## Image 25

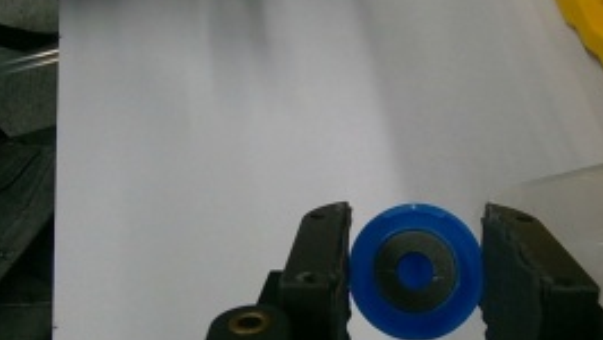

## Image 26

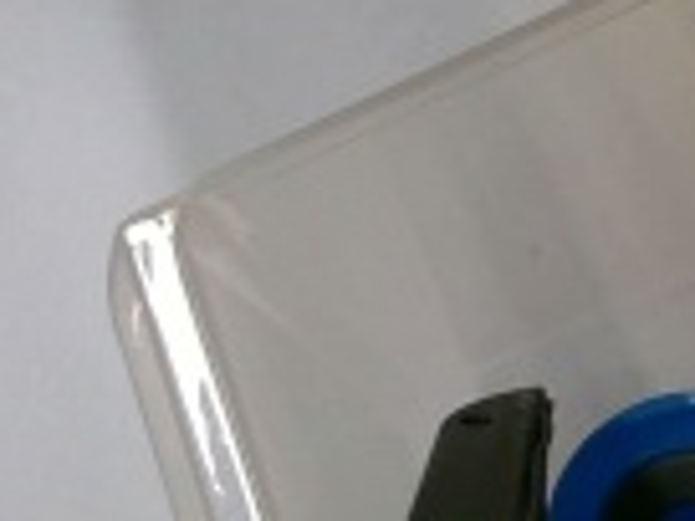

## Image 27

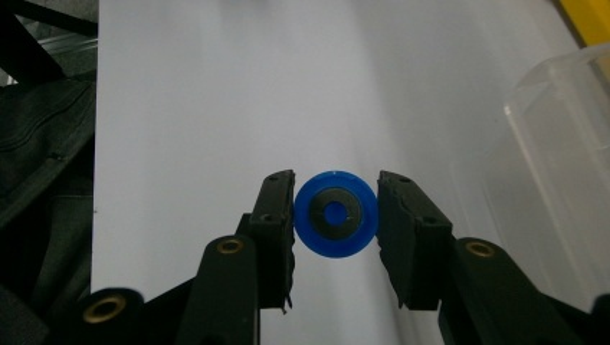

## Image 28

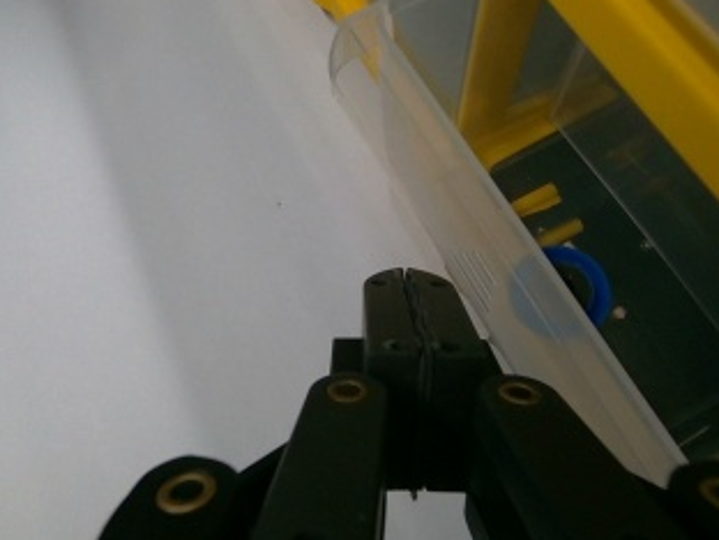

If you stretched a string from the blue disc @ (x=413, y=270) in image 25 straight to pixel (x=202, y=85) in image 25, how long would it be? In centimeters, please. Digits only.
26
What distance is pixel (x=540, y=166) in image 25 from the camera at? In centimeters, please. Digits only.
24
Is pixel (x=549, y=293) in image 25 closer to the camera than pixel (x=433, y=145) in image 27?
yes
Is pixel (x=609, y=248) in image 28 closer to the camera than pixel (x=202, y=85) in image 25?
yes
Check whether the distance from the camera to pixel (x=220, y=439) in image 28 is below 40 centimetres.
yes
